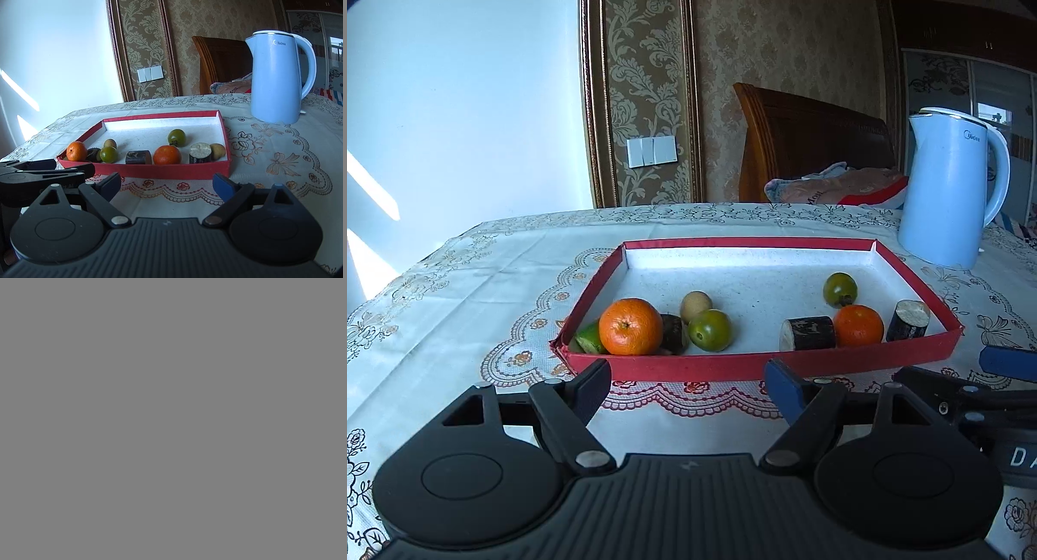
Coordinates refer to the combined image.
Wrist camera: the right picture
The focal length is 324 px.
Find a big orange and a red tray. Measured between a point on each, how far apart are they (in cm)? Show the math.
Big orange: pixel (631, 327), depth ~ 20.3 cm
Red tray: pixel (756, 369), depth ~ 21.0 cm
Gap across the image ~ 8.8 cm
Depth gap = 21.0 - 20.3 = 0.7 cm
Total distance = sqrt(gap across the image**2 + depth gap**2) = sqrt(8.8**2 + 0.7**2) = 8.8 cm
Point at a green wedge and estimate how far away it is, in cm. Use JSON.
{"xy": [588, 338], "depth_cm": 22.0}
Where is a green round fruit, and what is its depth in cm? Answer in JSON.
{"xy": [711, 330], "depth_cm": 23.5}
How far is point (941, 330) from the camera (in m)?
0.222
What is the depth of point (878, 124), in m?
1.975
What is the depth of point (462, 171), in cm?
68.0
